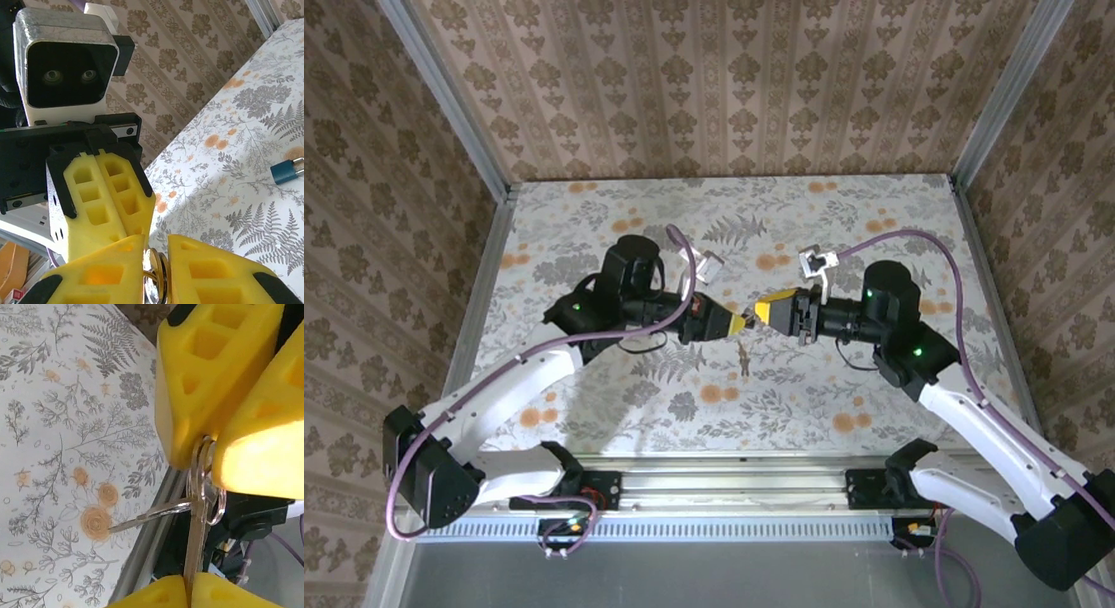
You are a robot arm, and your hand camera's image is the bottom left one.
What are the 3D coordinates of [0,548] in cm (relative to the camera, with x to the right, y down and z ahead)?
(-13.3, 8.2, 35.6)

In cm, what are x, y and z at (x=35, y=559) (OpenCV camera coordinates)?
(-10.7, 9.6, 37.1)

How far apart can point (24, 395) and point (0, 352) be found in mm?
57

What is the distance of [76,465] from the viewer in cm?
44.9

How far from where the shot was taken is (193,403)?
0.287ft

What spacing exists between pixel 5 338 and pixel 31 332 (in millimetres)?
41

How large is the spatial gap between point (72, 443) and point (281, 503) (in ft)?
0.798

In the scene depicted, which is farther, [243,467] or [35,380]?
[35,380]

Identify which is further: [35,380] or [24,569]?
[35,380]

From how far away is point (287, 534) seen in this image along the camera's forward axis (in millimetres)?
675

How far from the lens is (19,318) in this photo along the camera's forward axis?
491mm

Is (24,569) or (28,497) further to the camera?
(28,497)

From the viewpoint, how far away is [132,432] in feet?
1.751

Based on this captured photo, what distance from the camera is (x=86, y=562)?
40.3cm

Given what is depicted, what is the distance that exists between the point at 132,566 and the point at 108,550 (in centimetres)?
3.5

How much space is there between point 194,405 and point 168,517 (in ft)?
1.397

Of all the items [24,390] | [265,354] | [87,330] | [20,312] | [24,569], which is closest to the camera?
[265,354]

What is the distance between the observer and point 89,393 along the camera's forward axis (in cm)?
51.3

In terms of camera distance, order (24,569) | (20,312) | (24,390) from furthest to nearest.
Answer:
(20,312) → (24,390) → (24,569)

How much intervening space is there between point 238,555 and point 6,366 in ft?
1.271

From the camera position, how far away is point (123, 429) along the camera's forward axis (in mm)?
524

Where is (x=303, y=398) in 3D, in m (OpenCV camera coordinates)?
(0.033, -0.013, 0.082)

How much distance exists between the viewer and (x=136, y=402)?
0.566 meters
